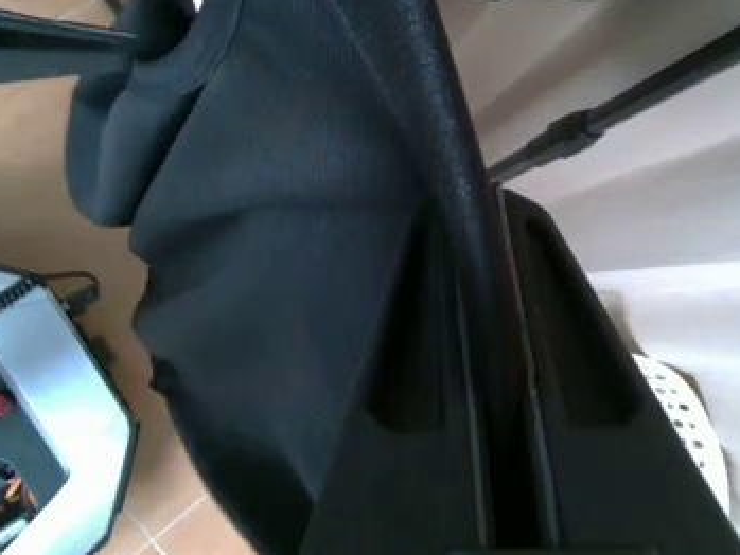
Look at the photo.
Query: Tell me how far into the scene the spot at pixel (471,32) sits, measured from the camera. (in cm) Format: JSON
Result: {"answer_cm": 100.3}
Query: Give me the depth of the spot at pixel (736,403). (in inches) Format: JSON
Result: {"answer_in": 38.4}
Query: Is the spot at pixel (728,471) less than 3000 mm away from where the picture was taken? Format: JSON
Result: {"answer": true}
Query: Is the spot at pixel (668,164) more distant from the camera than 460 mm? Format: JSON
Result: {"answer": true}
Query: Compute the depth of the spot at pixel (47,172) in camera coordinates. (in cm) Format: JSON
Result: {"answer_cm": 119.2}
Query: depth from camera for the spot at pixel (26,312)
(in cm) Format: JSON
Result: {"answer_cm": 96.4}
